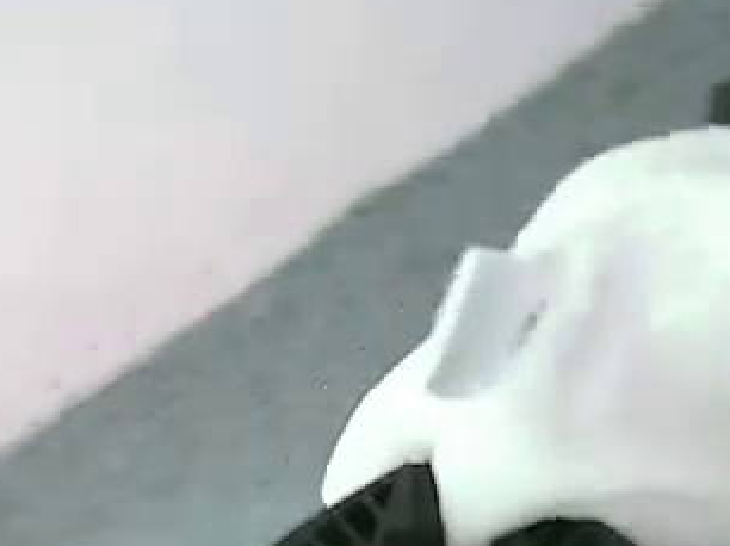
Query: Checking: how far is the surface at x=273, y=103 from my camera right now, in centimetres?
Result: 44.3 cm
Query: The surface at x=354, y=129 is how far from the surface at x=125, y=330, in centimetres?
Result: 14.5 cm
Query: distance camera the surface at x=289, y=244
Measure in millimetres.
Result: 493 mm
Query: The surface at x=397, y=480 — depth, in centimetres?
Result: 12.6 cm
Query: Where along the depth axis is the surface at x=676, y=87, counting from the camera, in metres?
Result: 0.406 m
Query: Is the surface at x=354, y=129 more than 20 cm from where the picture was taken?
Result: yes
